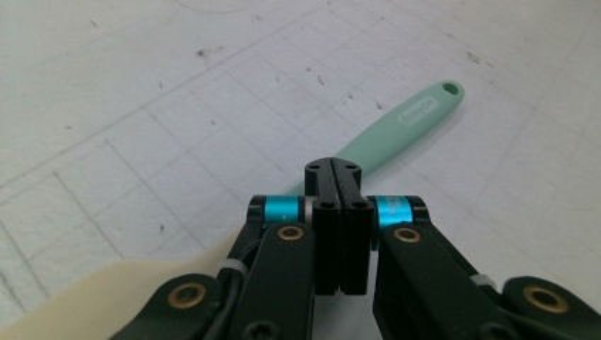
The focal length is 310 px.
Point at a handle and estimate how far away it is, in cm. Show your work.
Location: (407, 123)
Opposite edges: (390, 110), (414, 142)
Apparent span = √((414 − 390)² + (142 − 110)²) = 40 px
Physical span ≈ 1.8 cm
Depth = focal length × physical span ÷ apparent span = 310 × 1.8 ÷ 40 = 13.9 cm
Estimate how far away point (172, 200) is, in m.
0.109
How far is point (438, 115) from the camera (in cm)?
14.1
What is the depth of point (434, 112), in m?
0.140
